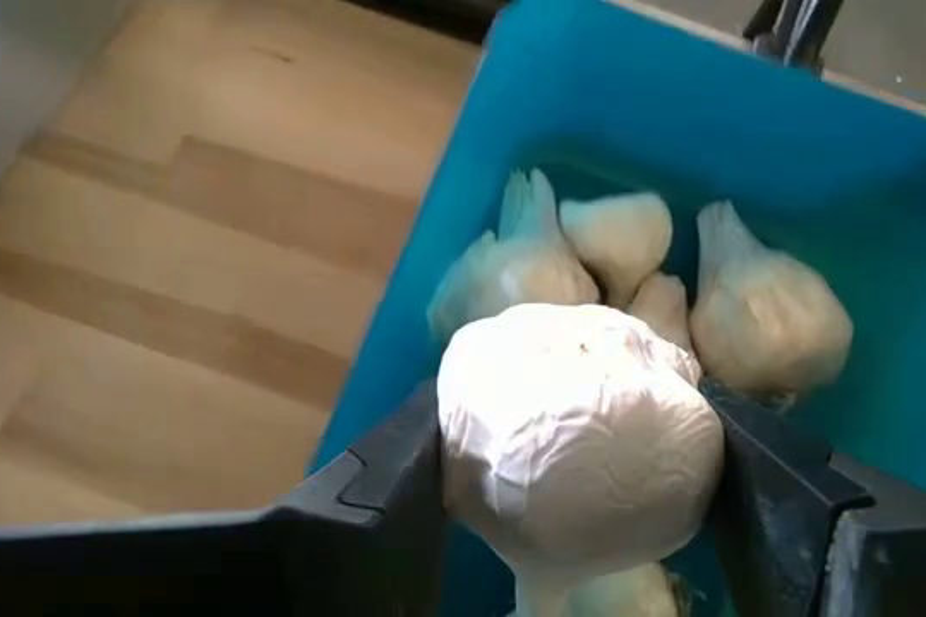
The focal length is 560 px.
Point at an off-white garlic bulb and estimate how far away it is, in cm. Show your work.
Location: (772, 326)
Edge pixels: (700, 273), (832, 379)
Apparent size = sqrt((832 - 700)**2 + (379 - 273)**2) = 169 px
Real size ~ 4.5 cm
Depth = focal length * real size / apparent size = 560 * 4.5 / 169 = 14.9 cm
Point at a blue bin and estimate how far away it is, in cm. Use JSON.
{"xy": [616, 101], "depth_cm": 16.1}
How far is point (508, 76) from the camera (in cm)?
14.1
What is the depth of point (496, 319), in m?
0.10
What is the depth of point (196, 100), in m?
0.19
